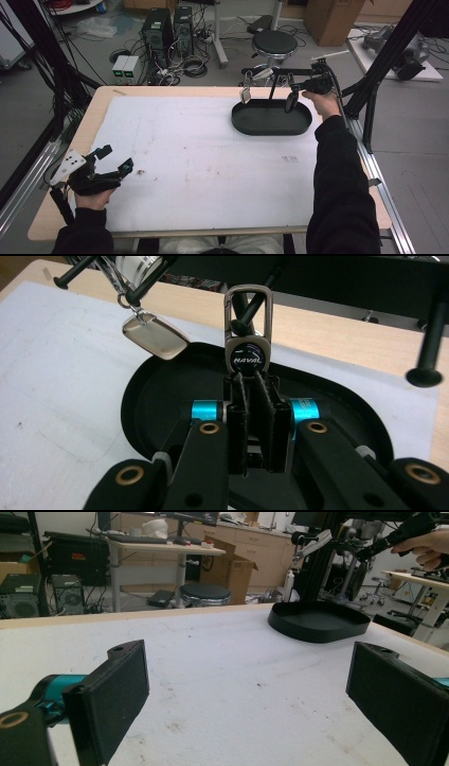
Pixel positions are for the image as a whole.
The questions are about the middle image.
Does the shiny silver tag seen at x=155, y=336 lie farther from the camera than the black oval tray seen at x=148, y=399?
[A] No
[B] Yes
A
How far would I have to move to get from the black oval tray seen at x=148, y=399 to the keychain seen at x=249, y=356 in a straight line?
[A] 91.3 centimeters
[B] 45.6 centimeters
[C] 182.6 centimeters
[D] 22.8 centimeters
D
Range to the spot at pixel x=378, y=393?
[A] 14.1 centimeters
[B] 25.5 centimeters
B
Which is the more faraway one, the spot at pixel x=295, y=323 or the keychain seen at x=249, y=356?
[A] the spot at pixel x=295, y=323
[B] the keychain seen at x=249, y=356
A
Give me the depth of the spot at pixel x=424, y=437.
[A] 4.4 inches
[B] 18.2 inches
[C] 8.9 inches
C
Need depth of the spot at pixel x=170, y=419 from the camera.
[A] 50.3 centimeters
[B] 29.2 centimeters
B
